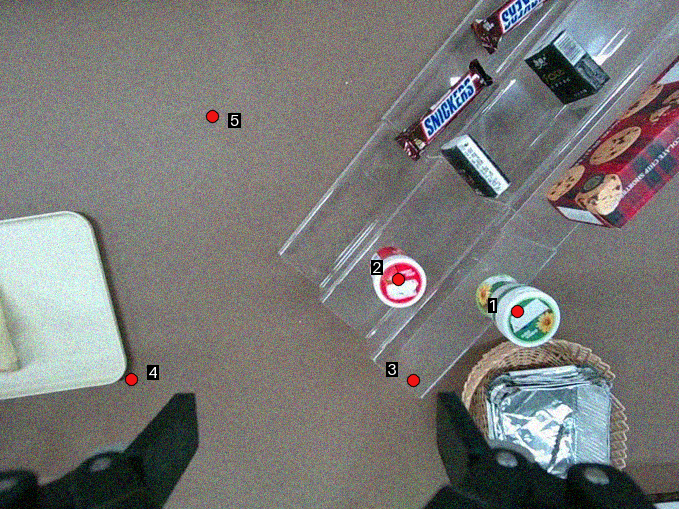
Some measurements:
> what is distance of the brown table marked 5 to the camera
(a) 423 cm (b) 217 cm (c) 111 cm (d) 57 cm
(d) 57 cm
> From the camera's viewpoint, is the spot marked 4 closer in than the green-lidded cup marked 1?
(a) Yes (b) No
(b) No
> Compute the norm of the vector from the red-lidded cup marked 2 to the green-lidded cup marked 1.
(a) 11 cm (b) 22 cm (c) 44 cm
(a) 11 cm
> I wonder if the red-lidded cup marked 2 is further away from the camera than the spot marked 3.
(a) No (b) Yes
(a) No
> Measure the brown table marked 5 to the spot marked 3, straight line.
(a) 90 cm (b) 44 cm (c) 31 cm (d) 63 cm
(b) 44 cm
